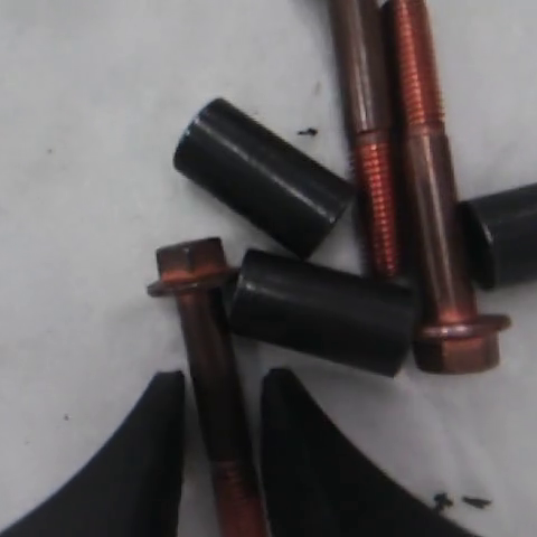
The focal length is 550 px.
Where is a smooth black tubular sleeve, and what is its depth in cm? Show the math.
Pixel: (321, 310)
Endpoints: (308, 354), (331, 268)
Size in pixels = √((331 - 308)² + (354 - 268)²) = 89 px
Actual size ≈ 1.8 cm
Depth = focal length × actual size / size in pixels = 550 × 1.8 / 89 = 11.1 cm
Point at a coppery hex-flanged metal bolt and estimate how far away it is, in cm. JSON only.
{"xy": [206, 358], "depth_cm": 11.3}
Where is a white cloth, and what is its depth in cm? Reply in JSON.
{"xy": [2, 168], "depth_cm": 12.9}
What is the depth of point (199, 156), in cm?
11.0
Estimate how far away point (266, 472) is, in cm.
11.0
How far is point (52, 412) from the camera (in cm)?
13.3
